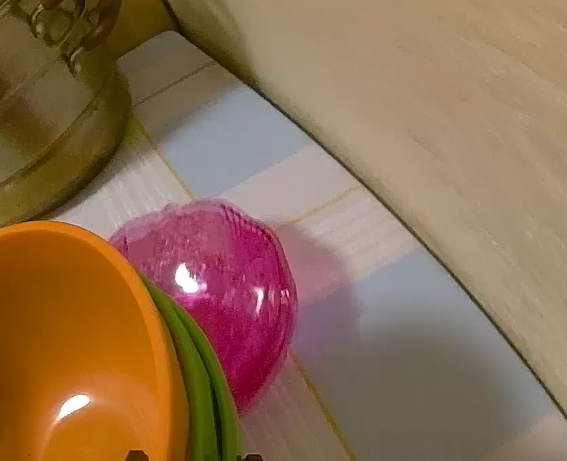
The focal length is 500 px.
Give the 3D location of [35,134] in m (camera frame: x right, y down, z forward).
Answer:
(-0.237, -0.104, 0.457)

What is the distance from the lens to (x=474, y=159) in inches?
10.56

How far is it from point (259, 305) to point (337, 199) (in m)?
0.14

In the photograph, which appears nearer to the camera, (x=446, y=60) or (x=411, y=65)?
(x=446, y=60)

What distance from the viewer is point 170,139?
1.785ft

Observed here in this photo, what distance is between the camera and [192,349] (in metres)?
0.12

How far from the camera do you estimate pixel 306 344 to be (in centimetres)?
34.9

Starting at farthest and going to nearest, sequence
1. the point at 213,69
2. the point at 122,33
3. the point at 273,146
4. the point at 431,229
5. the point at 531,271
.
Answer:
the point at 122,33 → the point at 213,69 → the point at 273,146 → the point at 431,229 → the point at 531,271

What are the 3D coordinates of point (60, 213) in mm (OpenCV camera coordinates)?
(-240, -25, 524)

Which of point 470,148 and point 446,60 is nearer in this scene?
point 446,60

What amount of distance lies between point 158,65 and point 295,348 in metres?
0.47

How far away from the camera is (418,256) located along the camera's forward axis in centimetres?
37.0

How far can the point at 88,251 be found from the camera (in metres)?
0.14

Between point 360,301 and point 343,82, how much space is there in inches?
6.23

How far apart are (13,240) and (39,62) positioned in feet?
1.16

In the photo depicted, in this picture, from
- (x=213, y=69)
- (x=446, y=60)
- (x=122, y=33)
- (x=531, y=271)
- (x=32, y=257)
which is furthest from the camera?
(x=122, y=33)

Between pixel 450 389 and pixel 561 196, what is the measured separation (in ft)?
0.49

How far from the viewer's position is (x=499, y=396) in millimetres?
291

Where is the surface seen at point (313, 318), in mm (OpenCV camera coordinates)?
(21, 62, 361)

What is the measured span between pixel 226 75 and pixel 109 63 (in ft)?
0.45

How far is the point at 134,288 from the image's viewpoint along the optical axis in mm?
119

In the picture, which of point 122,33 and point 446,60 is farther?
point 122,33

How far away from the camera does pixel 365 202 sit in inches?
16.35
